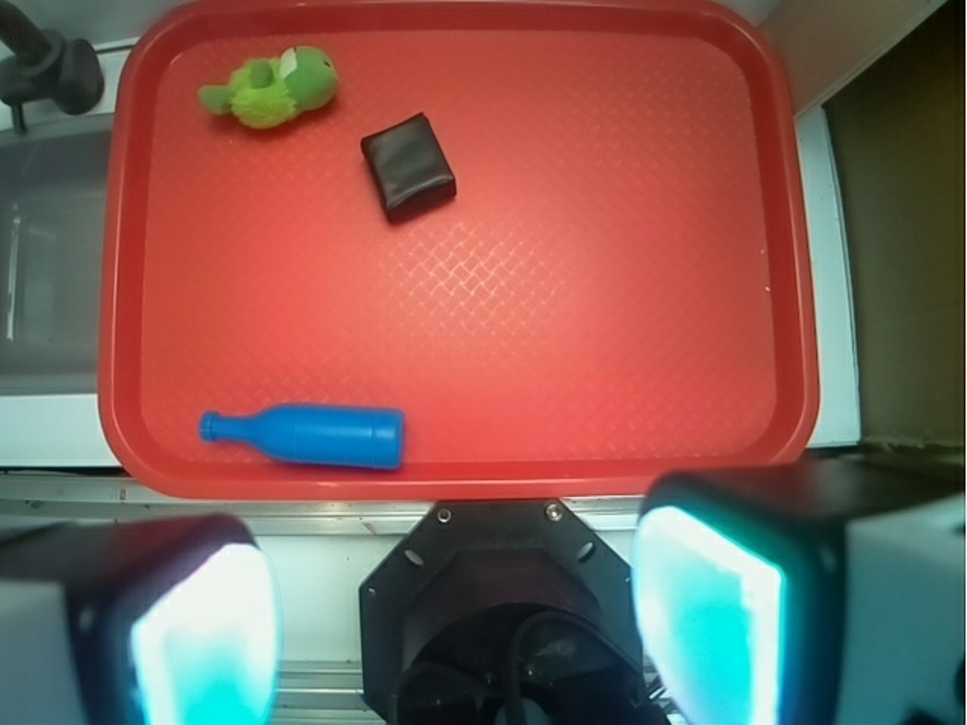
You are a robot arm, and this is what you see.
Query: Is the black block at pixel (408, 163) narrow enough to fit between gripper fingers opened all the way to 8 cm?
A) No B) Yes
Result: B)
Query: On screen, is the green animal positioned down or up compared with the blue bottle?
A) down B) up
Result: B)
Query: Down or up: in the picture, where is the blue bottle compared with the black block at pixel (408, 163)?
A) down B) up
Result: A)
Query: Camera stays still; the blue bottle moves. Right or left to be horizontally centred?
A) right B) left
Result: A)
